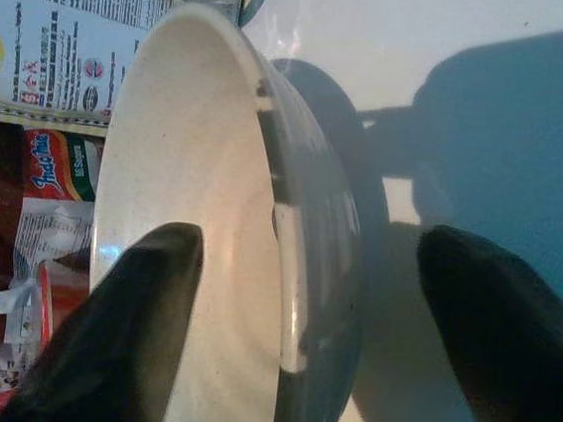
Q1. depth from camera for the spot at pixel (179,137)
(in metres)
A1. Estimated at 0.166 m.

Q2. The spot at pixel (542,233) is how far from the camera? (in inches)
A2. I'd estimate 3.3 in.

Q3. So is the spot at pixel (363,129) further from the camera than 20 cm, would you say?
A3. No

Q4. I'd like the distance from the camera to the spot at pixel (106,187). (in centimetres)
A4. Roughly 17.8 cm from the viewpoint.

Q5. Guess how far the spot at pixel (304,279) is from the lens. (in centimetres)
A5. Roughly 6.3 cm.

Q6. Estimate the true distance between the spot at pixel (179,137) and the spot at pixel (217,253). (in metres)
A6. That's roughly 0.053 m.

